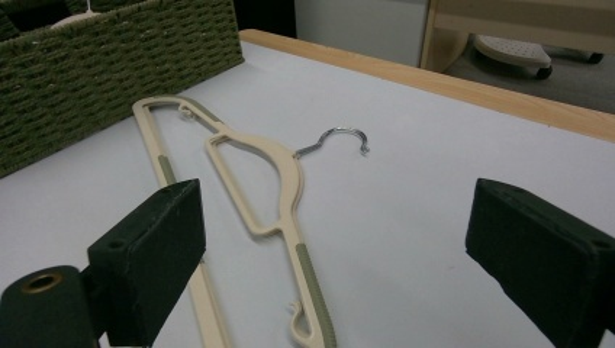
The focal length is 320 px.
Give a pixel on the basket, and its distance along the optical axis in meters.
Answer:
(109,65), 0.373 meters

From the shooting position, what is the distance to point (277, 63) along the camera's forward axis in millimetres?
503

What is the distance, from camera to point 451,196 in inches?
10.67

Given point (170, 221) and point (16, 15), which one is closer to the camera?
point (170, 221)

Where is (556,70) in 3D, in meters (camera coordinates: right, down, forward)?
(1.278, -0.530, 1.602)

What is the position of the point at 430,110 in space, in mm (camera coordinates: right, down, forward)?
(144, -74, 369)

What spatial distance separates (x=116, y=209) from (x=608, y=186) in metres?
0.432

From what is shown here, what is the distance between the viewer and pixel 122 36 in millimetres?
371

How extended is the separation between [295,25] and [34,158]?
1.473 m

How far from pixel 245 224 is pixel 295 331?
10.2cm

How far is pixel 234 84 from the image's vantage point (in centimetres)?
45.7

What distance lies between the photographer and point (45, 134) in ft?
1.156

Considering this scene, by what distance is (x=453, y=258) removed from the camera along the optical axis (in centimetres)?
22.8

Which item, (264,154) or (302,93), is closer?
(264,154)

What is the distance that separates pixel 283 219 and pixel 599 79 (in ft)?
6.433

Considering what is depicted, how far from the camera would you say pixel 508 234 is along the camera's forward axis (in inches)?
3.23

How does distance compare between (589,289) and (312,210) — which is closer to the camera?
(589,289)

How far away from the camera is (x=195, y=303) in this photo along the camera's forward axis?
0.710 feet
